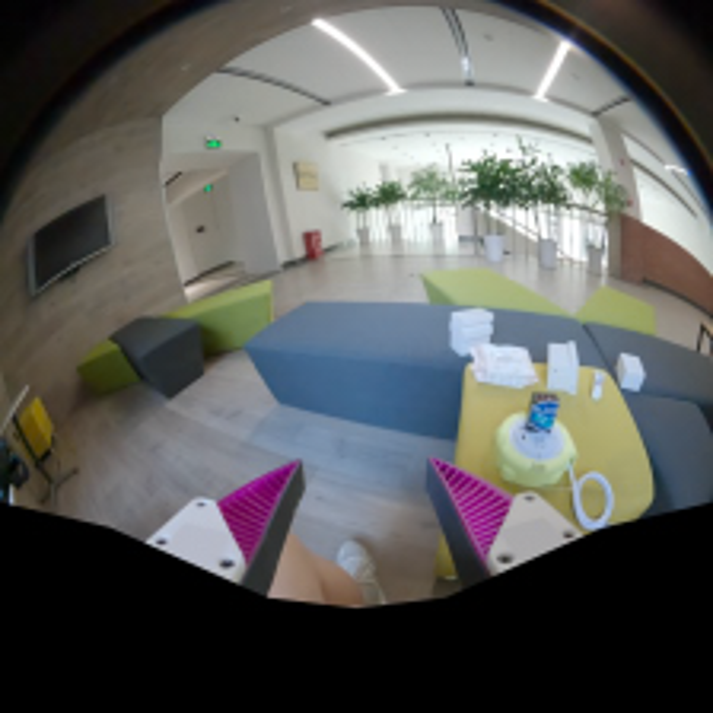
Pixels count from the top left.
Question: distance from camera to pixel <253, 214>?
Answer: 178.0 inches

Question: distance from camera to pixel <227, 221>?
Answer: 247.2 inches

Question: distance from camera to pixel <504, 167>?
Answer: 111.7 inches

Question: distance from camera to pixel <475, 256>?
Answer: 159.3 inches

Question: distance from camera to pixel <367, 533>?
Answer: 26.9 inches

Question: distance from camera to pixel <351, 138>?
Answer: 208.1 inches

